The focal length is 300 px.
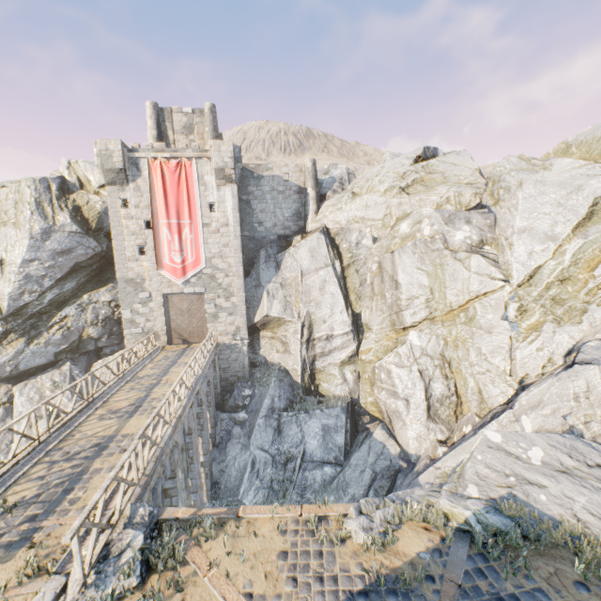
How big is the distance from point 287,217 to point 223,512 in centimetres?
2269

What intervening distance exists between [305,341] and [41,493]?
1620cm

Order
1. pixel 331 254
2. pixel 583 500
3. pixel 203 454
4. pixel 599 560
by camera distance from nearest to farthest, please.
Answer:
pixel 599 560
pixel 583 500
pixel 203 454
pixel 331 254

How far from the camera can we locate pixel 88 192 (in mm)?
24188

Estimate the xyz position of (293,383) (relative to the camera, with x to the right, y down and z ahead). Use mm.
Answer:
(-510, 6020, 21766)

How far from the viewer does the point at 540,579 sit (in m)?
5.28

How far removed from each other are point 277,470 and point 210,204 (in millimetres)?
19526

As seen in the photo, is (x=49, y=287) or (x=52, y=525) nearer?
(x=52, y=525)

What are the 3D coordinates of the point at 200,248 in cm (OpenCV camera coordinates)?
(-746, -389, 2242)

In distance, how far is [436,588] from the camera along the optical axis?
5.23 metres

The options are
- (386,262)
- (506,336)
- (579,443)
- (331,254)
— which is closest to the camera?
(579,443)

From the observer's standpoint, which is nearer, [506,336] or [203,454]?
[506,336]

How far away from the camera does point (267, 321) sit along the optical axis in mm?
23688

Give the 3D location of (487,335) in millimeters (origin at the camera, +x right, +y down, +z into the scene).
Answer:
(9162, 1722, 14695)

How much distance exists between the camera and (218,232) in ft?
73.8

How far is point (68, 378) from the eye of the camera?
2159 cm

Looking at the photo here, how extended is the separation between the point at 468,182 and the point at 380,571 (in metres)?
22.8

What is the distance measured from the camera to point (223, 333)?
23422 millimetres

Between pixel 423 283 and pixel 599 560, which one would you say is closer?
pixel 599 560

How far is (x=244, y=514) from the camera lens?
22.8 ft

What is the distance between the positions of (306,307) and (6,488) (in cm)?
1779

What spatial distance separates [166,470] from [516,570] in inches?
380

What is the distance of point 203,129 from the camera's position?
26.5m
